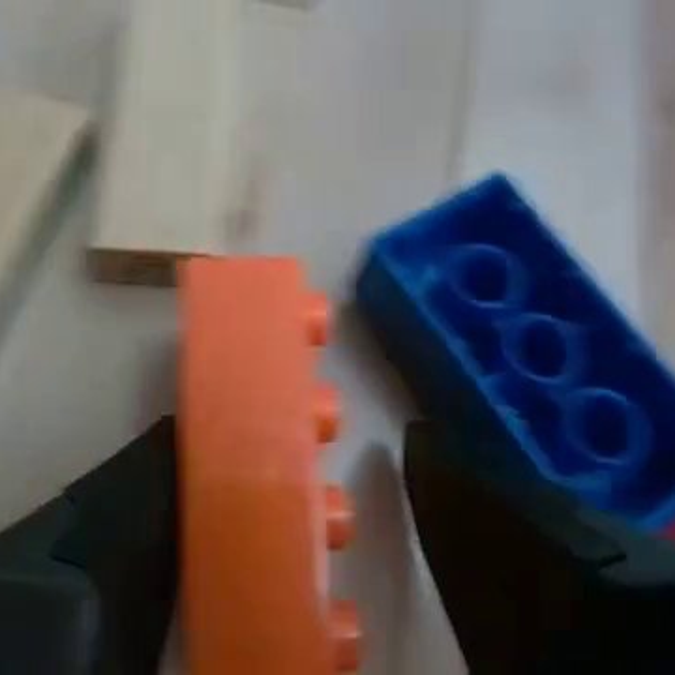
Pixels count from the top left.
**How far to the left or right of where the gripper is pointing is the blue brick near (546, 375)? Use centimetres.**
right by 4.1 centimetres

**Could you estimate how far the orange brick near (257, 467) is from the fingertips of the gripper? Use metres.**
0.026 metres

